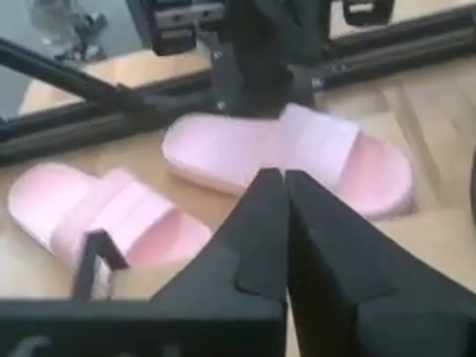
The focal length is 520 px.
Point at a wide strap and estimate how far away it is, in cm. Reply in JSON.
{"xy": [319, 135], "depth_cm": 45.9}
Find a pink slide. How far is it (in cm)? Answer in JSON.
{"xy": [219, 147], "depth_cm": 50.6}
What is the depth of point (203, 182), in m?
0.510
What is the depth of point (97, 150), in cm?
61.4
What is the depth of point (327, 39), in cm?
33.5
